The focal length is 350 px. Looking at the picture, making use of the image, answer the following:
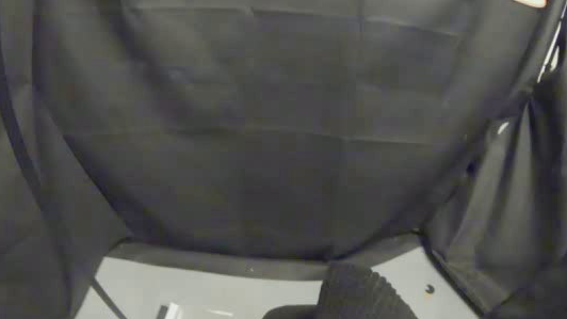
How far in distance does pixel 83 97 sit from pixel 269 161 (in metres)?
0.58

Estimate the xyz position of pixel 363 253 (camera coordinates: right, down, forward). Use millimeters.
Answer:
(290, 394, 1185)

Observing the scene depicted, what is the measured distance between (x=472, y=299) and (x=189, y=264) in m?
1.04

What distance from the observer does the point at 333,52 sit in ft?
2.59

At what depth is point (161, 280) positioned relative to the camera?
106.2 centimetres

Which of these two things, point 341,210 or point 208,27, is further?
point 341,210

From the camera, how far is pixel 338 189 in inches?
39.94

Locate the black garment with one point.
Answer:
(368, 315)

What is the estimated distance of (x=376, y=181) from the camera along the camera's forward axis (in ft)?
3.28

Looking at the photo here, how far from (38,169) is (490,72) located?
127.0 cm

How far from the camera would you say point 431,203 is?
43.15 inches

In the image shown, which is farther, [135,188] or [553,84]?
[135,188]

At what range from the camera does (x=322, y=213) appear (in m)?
1.07

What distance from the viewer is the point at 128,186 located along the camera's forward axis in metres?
1.00

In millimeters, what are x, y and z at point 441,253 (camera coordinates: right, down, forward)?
(571, 393, 1104)

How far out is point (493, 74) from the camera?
0.78 meters

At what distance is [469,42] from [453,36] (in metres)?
0.05

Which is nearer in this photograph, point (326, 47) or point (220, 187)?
point (326, 47)
